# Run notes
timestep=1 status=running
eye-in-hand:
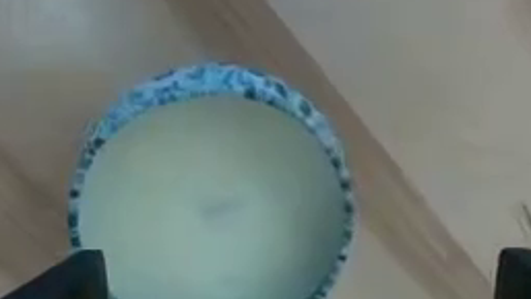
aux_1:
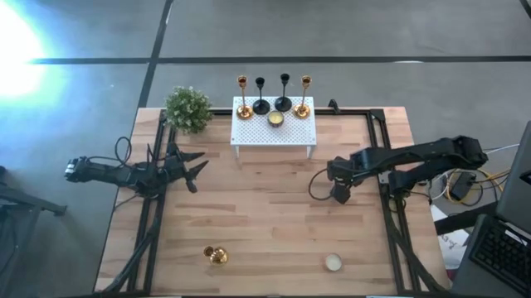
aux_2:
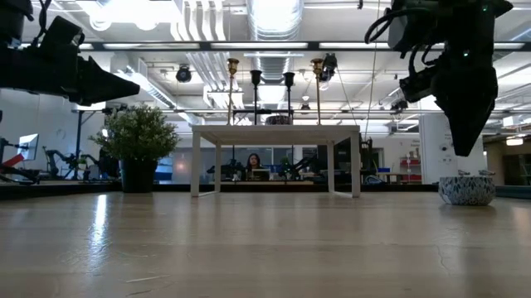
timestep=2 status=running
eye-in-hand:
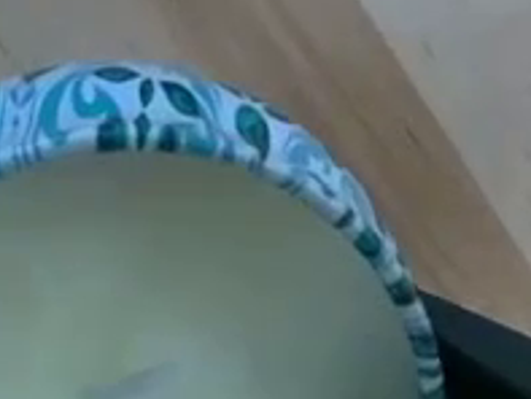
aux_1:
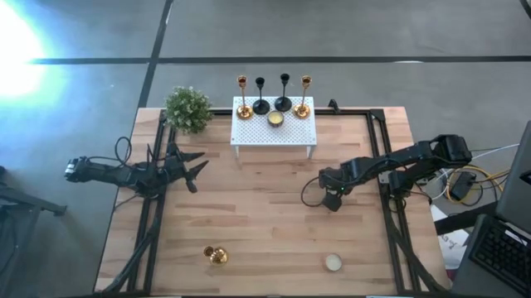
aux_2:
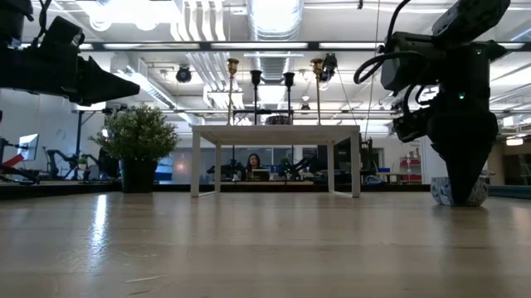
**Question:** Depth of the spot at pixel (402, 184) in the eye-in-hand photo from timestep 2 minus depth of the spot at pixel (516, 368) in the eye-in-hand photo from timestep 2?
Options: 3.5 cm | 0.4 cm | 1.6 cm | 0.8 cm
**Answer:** 3.5 cm

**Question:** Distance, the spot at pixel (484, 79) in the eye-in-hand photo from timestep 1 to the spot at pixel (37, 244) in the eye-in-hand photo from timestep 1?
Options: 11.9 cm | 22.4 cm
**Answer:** 11.9 cm

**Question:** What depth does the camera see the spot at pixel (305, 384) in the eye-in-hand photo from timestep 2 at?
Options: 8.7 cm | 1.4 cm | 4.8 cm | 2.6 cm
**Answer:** 8.7 cm

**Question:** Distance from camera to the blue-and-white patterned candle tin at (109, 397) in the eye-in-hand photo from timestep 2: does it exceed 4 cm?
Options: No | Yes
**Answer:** Yes

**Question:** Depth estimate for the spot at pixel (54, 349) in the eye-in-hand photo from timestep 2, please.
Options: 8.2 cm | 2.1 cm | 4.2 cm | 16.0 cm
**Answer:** 8.2 cm

